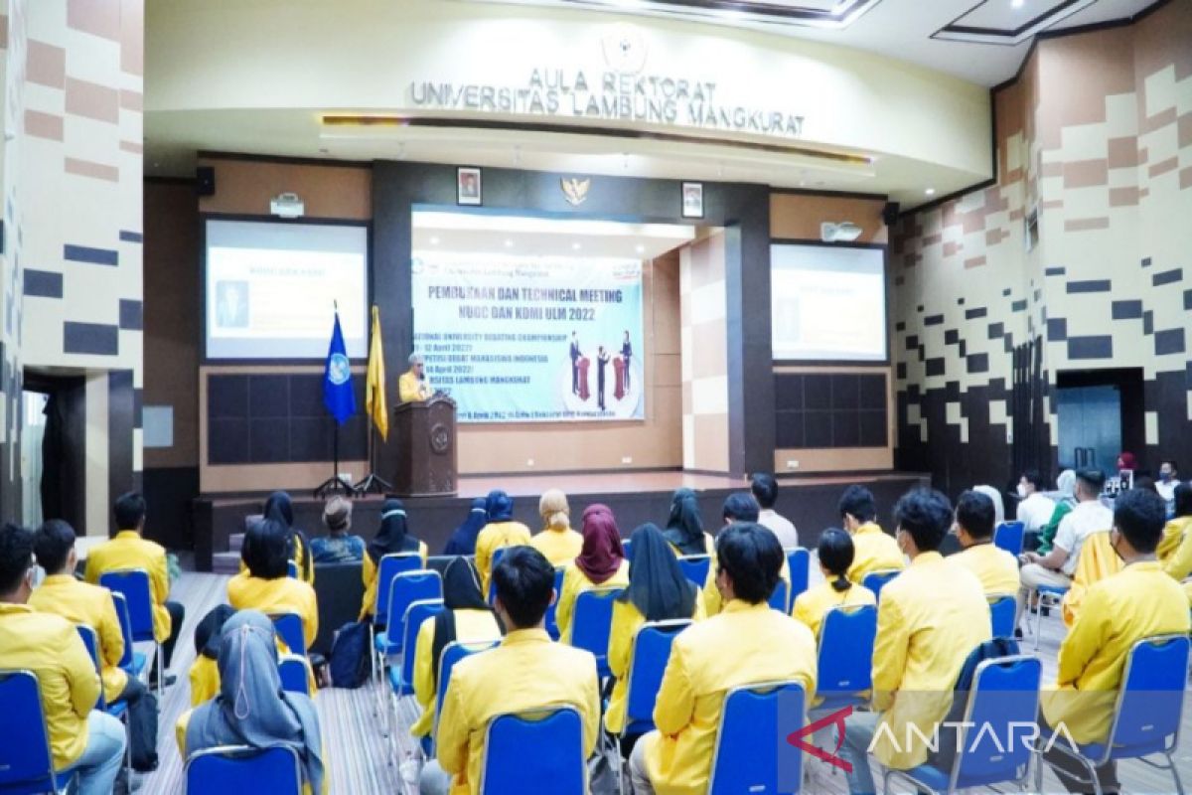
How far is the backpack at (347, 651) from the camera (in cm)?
471.9
